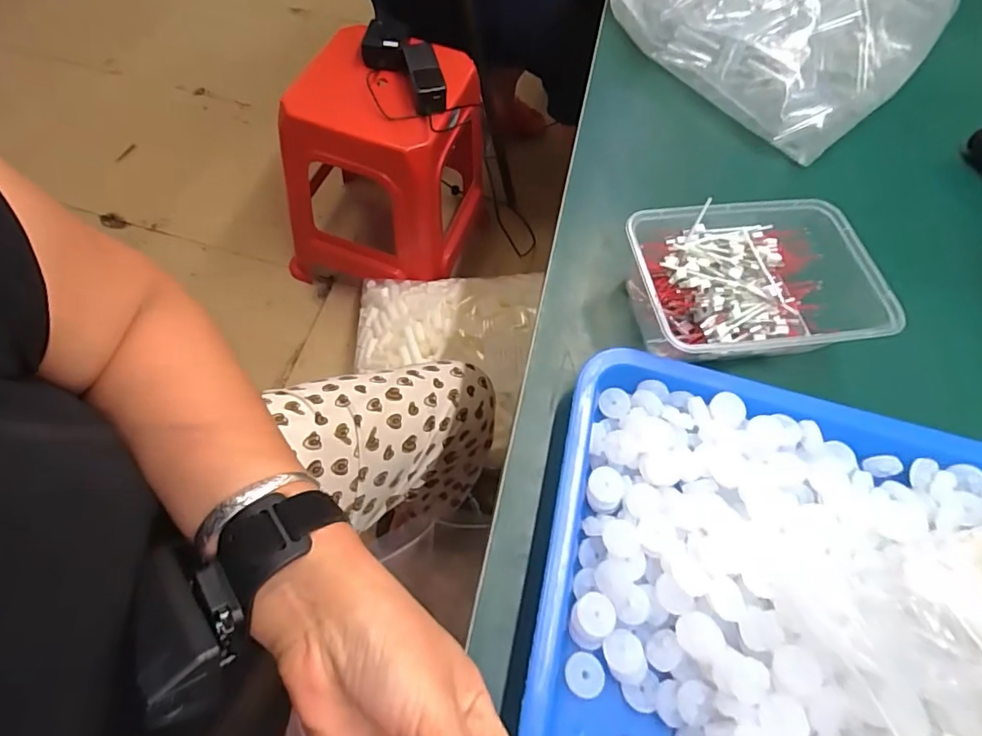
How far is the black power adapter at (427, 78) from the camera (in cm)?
92.4
